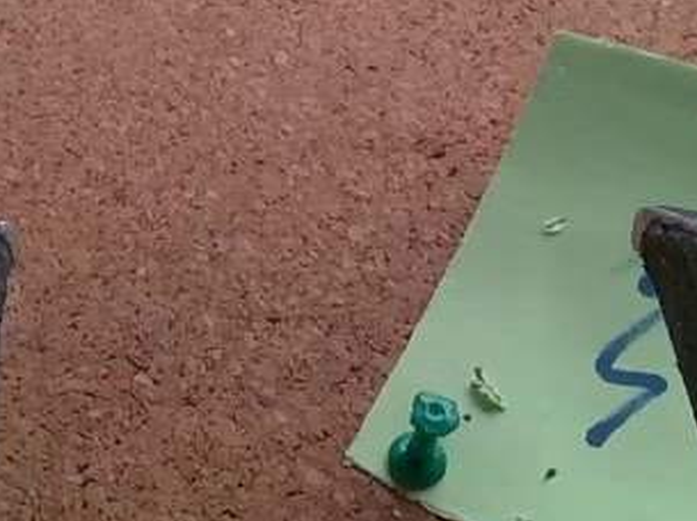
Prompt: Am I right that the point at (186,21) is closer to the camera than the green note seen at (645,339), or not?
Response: no

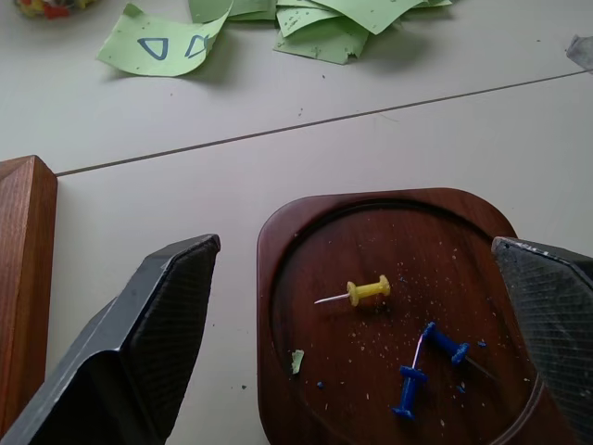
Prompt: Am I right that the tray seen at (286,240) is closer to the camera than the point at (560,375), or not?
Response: no

